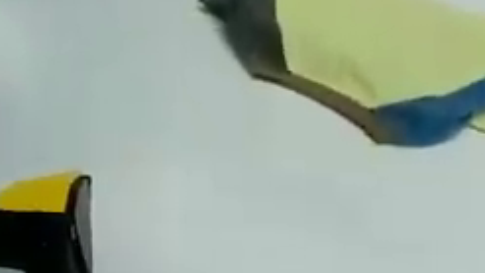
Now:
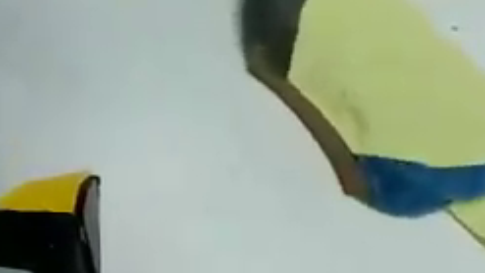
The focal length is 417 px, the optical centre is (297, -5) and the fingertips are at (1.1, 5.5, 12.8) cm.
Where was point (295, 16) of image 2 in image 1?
[273, 19]
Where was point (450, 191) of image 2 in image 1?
[465, 109]
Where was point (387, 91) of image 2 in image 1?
[377, 49]
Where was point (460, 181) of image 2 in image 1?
[470, 98]
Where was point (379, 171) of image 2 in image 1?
[402, 114]
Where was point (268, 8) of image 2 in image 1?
[247, 21]
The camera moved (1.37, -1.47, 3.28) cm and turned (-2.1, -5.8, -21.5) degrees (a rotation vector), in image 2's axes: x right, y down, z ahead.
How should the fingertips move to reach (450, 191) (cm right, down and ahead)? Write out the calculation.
In image 1: (465, 109)
Lens distortion: too large to triangulate
Estimated depth: about 28.5 cm
Right of the camera: about 12.0 cm
Down from the camera: about 15.3 cm
From the fingertips = (right, down, depth) - fingertips = (12.0, 15.3, 28.5) - (1.1, 5.5, 12.8) = (10.9, 9.8, 15.7) cm
Between the fingers? no
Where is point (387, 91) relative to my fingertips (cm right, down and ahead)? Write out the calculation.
In image 1: (377, 49)
Lens distortion: too large to triangulate
Estimated depth: about 36.4 cm
Right of the camera: about 8.1 cm
Down from the camera: about 8.6 cm
From the fingertips = (right, down, depth) - fingertips = (8.1, 8.6, 36.4) - (1.1, 5.5, 12.8) = (7.0, 3.1, 23.6) cm
Between the fingers? no
